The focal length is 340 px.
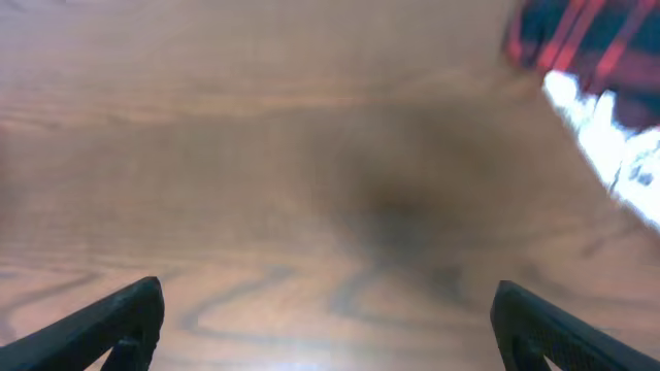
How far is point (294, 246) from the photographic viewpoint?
1.057 ft

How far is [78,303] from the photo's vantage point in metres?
0.32

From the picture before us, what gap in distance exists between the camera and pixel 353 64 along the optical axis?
0.40 metres

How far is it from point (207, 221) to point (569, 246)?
342 millimetres

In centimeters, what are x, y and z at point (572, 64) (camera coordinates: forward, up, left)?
(32.8, 11.9, -24.4)

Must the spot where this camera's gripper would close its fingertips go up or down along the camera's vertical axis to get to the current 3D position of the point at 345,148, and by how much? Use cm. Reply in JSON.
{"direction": "up", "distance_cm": 7.2}

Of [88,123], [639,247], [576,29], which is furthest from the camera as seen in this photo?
[88,123]

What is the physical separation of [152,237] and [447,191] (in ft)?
0.99

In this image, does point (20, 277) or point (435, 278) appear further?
point (20, 277)

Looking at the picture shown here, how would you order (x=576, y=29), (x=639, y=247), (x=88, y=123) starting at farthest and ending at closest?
1. (x=88, y=123)
2. (x=576, y=29)
3. (x=639, y=247)

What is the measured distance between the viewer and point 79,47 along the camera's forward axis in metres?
0.47

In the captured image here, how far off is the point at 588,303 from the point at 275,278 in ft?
0.88

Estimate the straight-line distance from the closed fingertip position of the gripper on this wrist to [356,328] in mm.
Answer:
215

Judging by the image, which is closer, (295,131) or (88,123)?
(295,131)

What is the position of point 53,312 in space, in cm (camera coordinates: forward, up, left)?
(32.2, -12.5, 26.6)

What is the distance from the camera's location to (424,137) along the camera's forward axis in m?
0.35

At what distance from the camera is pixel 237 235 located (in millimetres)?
333

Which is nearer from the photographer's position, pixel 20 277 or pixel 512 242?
pixel 512 242

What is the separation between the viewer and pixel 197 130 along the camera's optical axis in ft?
1.27

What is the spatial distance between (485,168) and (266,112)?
244 mm

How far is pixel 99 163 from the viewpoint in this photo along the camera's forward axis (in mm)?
385

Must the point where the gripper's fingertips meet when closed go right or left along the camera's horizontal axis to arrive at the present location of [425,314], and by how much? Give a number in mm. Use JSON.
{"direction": "right", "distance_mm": 85}

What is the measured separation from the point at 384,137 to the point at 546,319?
0.971 ft

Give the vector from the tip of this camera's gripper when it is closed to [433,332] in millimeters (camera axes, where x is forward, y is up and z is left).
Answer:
(185, -90, -90)

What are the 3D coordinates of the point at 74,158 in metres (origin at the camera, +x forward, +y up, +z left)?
(0.392, 0.031, 0.298)

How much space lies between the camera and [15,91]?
446 millimetres

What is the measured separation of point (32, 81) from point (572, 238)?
2.183ft
